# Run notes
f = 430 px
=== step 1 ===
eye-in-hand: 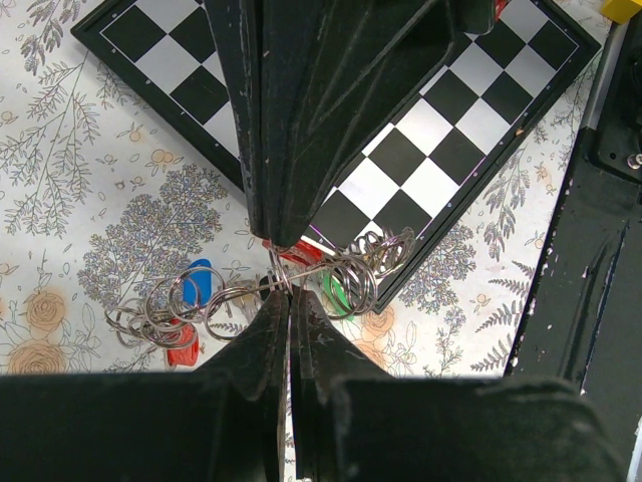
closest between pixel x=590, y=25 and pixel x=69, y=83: pixel x=69, y=83
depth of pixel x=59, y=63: 13.0 inches
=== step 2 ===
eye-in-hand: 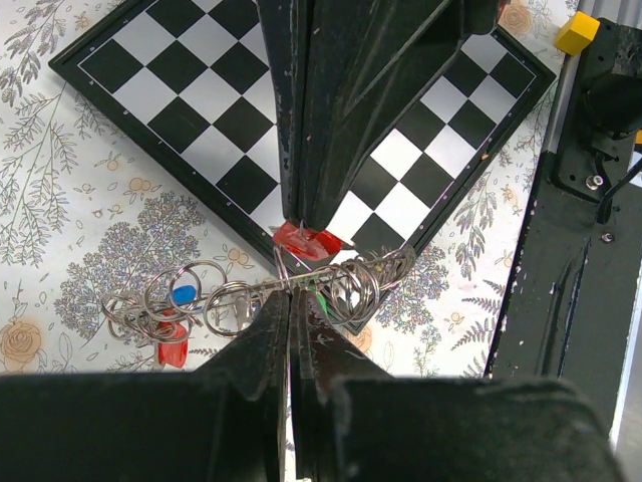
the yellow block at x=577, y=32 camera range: 17.0 inches
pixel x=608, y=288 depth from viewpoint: 15.9 inches
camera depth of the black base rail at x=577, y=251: 16.0 inches
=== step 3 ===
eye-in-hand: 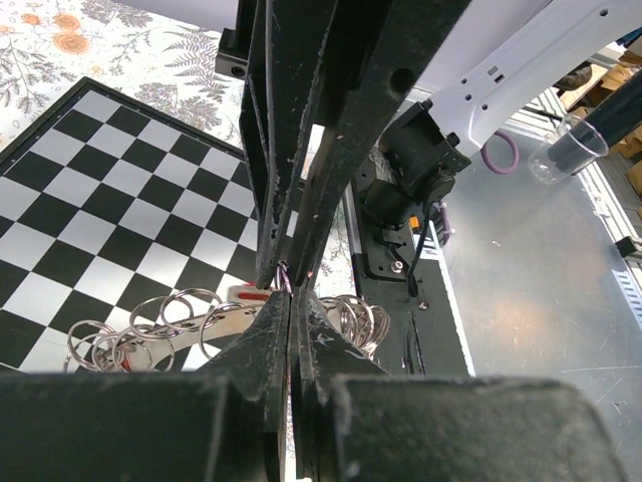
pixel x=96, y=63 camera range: 19.9 inches
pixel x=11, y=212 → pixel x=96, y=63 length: 9.6 inches
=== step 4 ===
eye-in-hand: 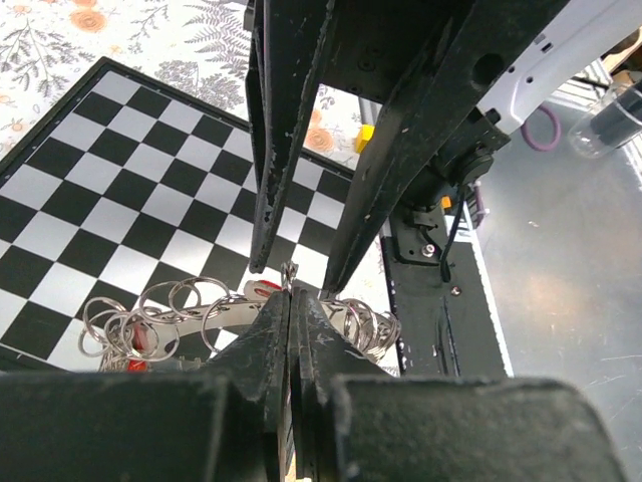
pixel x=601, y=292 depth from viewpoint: 22.4 inches
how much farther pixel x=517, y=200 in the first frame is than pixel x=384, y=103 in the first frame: 9.9 inches
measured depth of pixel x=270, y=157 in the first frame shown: 4.4 inches
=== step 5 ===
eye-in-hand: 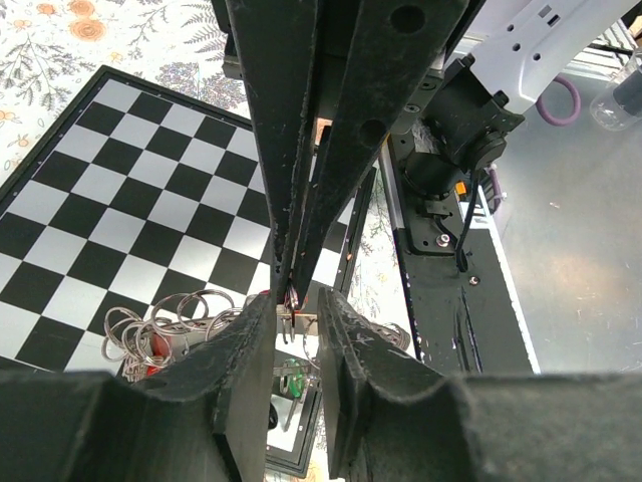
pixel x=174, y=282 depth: 14.1 inches
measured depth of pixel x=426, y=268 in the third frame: 21.1 inches
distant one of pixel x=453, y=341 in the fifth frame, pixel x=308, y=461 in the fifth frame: pixel x=453, y=341 in the fifth frame
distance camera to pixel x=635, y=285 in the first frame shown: 15.1 inches
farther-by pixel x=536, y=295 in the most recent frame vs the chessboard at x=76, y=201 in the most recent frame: 4.5 inches
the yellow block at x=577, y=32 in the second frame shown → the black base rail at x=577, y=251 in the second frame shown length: 8.5 inches
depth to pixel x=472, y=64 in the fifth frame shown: 15.2 inches
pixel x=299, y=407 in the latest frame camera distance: 13.4 inches
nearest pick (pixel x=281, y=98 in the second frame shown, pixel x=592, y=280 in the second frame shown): pixel x=281, y=98 in the second frame shown
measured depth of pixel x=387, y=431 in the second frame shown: 1.2 inches
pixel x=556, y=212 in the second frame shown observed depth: 16.2 inches
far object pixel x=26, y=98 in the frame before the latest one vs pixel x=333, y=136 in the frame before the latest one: pixel x=333, y=136 in the frame before the latest one
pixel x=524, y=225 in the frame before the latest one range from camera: 22.8 inches
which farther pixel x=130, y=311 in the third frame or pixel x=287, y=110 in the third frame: pixel x=130, y=311 in the third frame
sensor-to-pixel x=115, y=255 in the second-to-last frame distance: 13.8 inches
